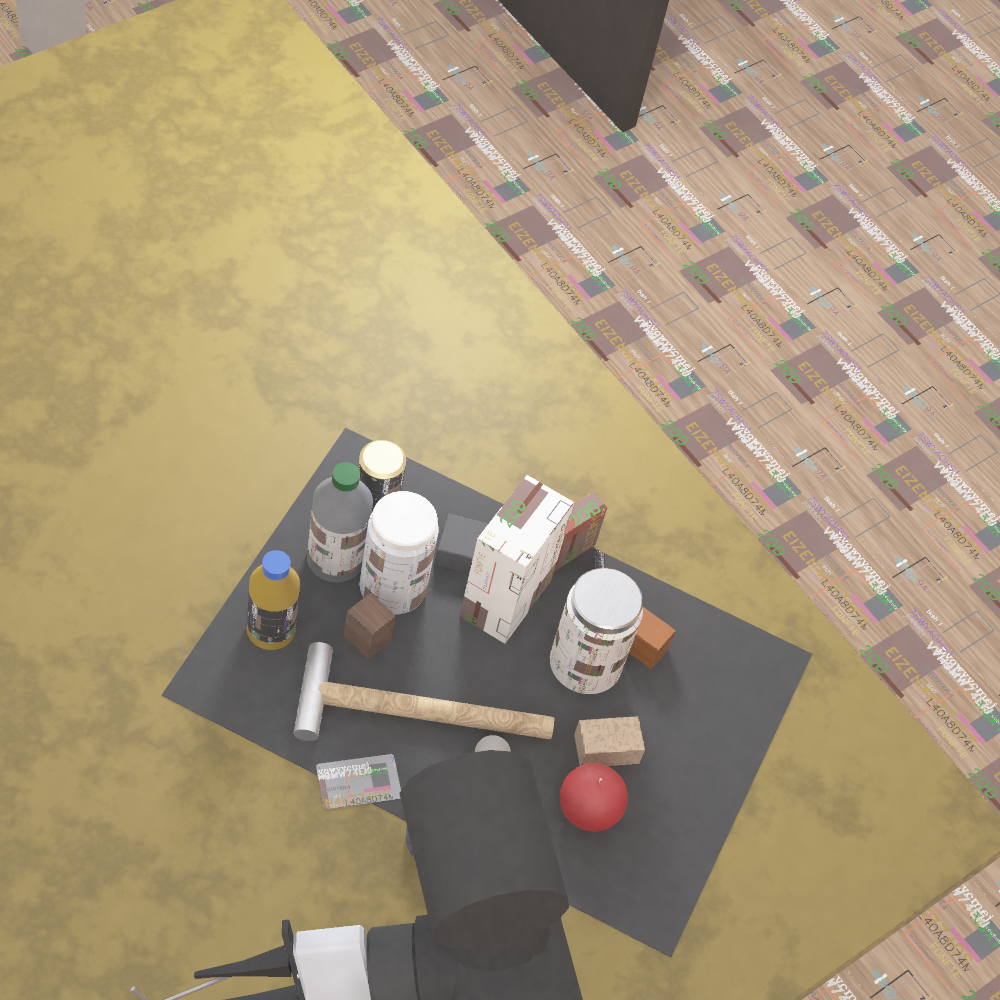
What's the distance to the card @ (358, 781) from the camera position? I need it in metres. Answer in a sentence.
The estimated depth of the card @ (358, 781) from the camera is 2.20 m.

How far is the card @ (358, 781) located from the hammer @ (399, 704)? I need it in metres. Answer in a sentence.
Measured in 3D, the distance from the card @ (358, 781) to the hammer @ (399, 704) is 0.10 m.

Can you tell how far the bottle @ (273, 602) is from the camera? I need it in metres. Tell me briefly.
The bottle @ (273, 602) lies at roughly 2.20 m from the camera.

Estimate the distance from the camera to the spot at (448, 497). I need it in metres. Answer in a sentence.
The distance between the camera and the spot at (448, 497) comes out to 2.43 m.

